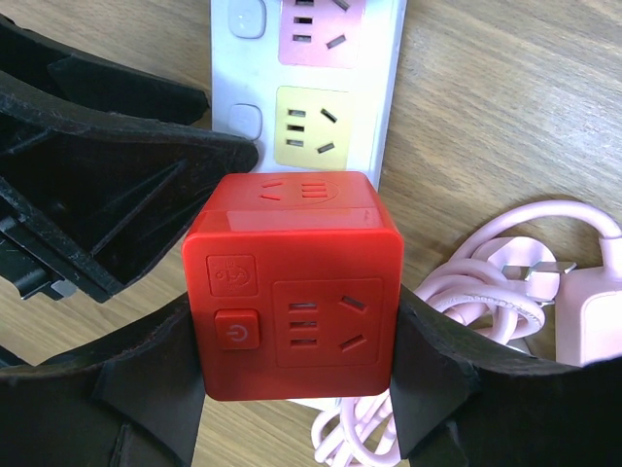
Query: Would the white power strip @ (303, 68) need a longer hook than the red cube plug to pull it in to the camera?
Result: yes
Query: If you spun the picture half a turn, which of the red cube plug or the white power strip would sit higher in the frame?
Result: the red cube plug
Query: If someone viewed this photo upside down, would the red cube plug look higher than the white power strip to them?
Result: yes
